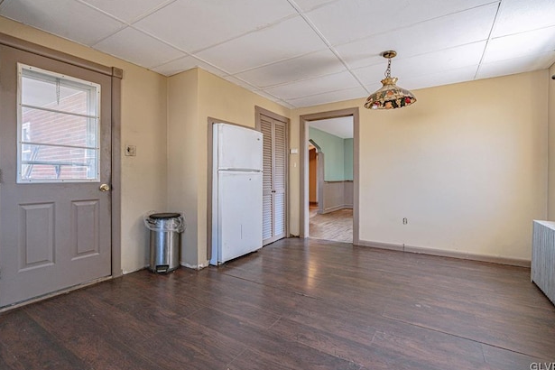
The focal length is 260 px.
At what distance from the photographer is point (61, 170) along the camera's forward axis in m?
2.48

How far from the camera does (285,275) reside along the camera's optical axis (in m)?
2.96

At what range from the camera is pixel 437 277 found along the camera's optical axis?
9.62 feet

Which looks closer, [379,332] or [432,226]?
[379,332]

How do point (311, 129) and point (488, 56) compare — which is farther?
point (311, 129)

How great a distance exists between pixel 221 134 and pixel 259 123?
1124mm

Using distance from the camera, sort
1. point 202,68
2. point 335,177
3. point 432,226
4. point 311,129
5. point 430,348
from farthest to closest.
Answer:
1. point 335,177
2. point 311,129
3. point 432,226
4. point 202,68
5. point 430,348

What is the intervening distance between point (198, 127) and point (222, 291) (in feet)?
6.18

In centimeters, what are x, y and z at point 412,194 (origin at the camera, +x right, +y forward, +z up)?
(207, 400, -14)

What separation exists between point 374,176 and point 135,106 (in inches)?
141

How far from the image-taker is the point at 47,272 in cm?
236

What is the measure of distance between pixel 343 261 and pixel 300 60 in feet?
8.49

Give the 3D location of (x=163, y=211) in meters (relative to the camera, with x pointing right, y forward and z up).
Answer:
(-1.49, 3.38, -0.35)

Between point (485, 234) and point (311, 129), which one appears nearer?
point (485, 234)

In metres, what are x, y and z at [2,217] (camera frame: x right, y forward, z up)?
(-2.27, 2.10, -0.27)

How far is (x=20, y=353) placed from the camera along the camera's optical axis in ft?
5.26

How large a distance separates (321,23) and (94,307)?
3129 mm

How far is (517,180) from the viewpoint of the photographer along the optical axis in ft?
11.1

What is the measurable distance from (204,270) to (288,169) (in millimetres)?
2555

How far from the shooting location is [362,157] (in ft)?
14.3

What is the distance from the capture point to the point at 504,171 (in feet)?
11.3

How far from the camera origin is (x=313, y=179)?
11.4m

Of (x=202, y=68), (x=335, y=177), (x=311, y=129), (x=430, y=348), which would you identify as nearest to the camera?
(x=430, y=348)
